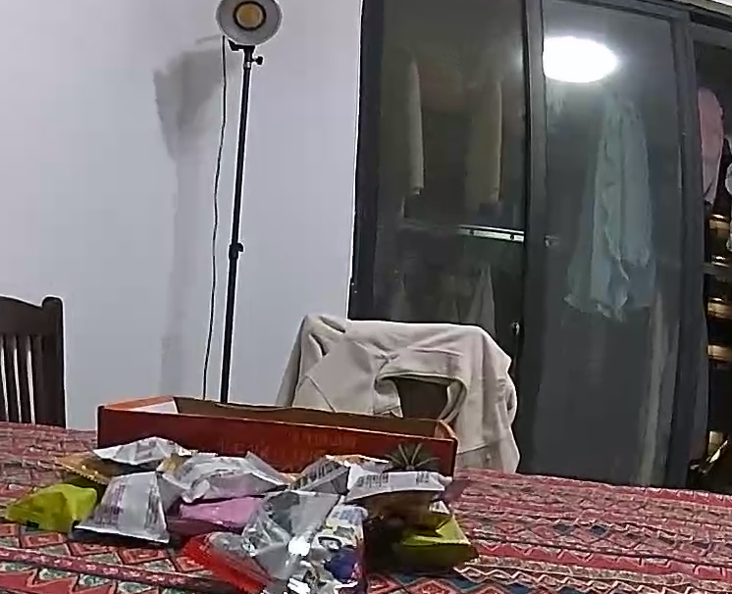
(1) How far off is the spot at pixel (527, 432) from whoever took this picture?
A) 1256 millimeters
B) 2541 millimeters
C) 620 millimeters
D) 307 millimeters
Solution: B)
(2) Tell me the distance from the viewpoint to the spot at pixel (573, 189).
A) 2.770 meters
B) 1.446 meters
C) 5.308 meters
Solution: A)
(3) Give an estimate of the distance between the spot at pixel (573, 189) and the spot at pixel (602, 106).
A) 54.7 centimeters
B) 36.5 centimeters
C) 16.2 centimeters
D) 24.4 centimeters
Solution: B)
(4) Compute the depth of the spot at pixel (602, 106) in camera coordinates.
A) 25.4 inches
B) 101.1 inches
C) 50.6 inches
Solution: B)
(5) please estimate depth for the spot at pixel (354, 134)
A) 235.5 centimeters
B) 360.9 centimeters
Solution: A)
